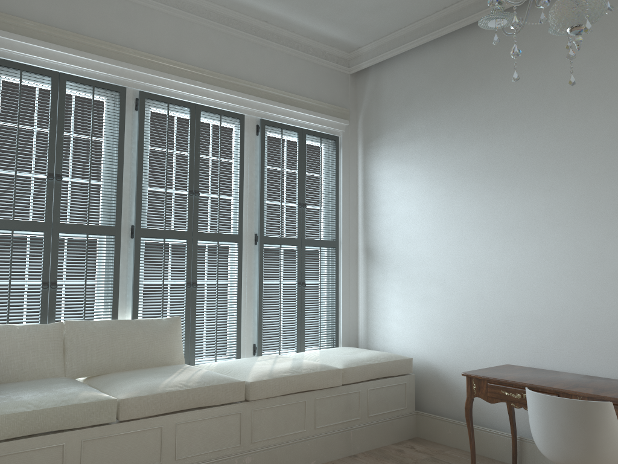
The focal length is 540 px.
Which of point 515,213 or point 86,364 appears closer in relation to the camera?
point 86,364

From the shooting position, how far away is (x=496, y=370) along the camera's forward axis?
3393mm

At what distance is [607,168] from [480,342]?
4.83ft

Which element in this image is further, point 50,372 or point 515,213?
point 515,213

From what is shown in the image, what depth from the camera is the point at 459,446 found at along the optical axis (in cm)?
391

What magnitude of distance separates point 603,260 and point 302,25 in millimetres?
2908

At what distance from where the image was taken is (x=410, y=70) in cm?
462

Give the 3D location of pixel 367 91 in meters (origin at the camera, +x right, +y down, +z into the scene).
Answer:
(0.55, -1.31, 5.01)

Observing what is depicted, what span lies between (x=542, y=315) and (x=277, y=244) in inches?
80.6

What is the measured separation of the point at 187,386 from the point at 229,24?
2.79 meters

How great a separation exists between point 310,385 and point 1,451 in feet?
5.89

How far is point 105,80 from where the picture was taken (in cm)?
363

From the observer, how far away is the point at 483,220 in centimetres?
397

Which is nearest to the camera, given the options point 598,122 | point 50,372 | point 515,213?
point 50,372

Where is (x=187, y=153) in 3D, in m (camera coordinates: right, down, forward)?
(-0.90, -0.58, 3.94)

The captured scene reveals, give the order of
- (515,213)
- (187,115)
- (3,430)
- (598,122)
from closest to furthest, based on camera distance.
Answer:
(3,430)
(598,122)
(515,213)
(187,115)

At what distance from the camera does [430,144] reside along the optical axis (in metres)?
4.40

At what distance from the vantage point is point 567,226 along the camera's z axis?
3489mm

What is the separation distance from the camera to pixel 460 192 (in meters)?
4.15

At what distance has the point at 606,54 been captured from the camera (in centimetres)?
336

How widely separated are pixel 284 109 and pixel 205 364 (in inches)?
85.7

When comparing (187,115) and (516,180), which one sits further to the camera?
(187,115)

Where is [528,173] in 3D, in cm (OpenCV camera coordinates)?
(153, -41, 372)
